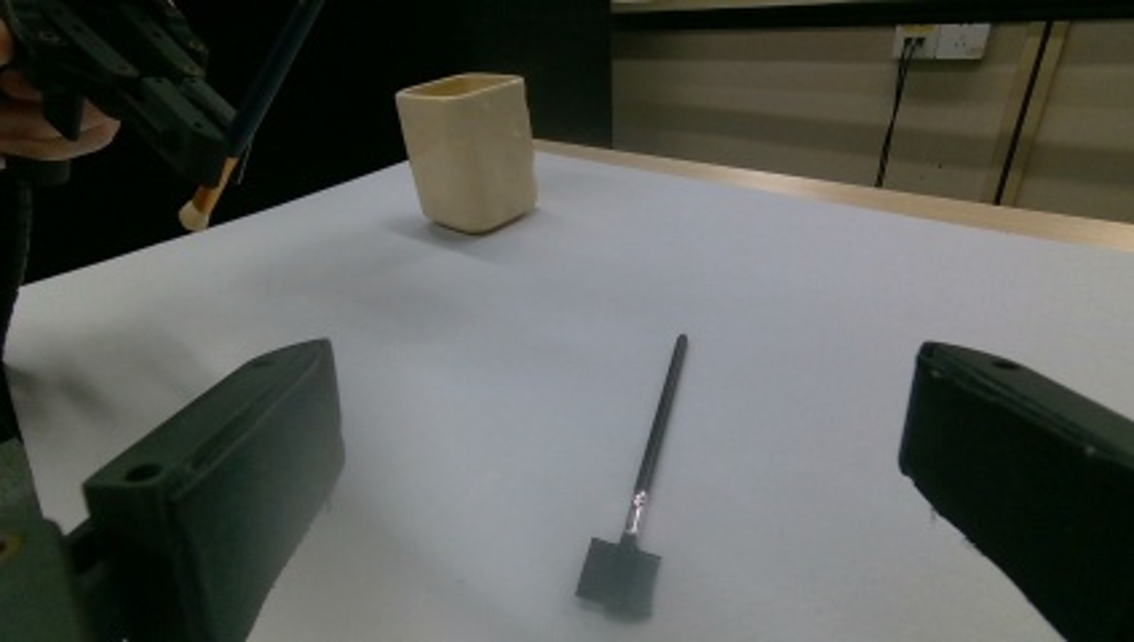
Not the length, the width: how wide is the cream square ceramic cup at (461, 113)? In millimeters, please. 97 millimeters
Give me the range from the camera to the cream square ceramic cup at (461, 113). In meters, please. 0.420 meters
